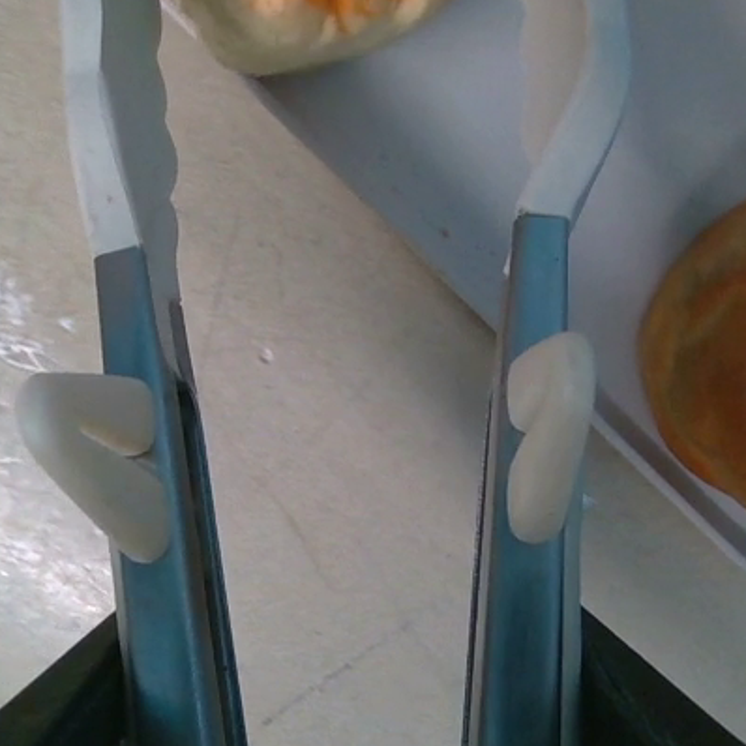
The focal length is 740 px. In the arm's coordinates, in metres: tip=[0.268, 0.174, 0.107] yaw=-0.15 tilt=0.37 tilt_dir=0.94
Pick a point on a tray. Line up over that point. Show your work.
Tray: at (711, 51)
Where the gripper would land: (281, 448)
Error right in the image ≈ 0.115 m
Error up in the image ≈ 0.101 m
Image right, in the arm's axes = (cos(yaw), sin(yaw)) = (cos(-0.15), sin(-0.15)) = (0.989, -0.149)
Image up, in the arm's axes = (-sin(yaw), cos(yaw)) = (0.149, 0.989)
Move = error right × image right + error up × image up = 0.115 × (0.989, -0.149) + 0.101 × (0.149, 0.989) = (0.129, 0.083) m
Target = tip + move = (0.268, 0.174) + (0.129, 0.083) = (0.397, 0.257) m
Length of the move = √(0.129² + 0.083²) = 0.153 m
Lined up to begin with (within 0.02 m)? 0.153 ≥ 0.02, so no
